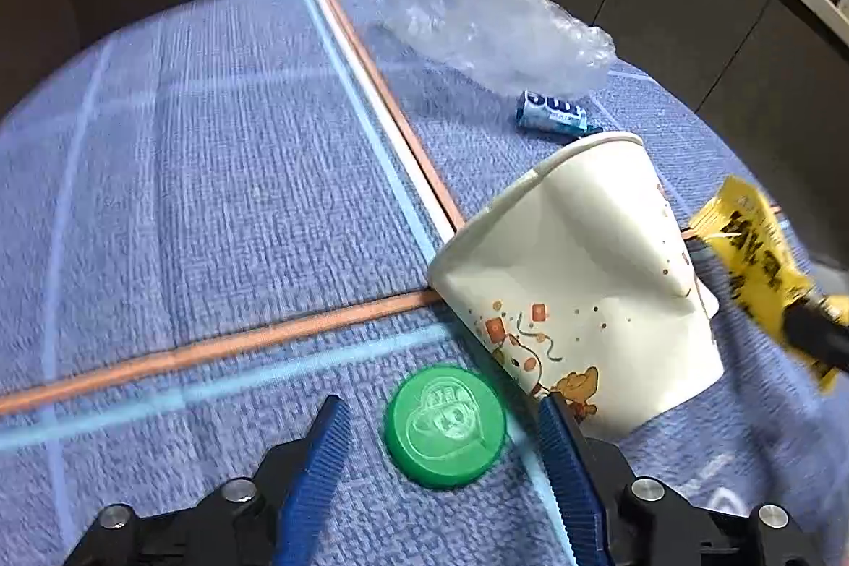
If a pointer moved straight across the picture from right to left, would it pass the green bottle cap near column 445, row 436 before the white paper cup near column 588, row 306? no
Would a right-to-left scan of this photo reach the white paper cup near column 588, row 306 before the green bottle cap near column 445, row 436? yes
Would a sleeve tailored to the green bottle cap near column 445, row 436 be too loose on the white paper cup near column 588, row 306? no
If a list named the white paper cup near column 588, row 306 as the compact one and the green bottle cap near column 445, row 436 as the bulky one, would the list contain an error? yes
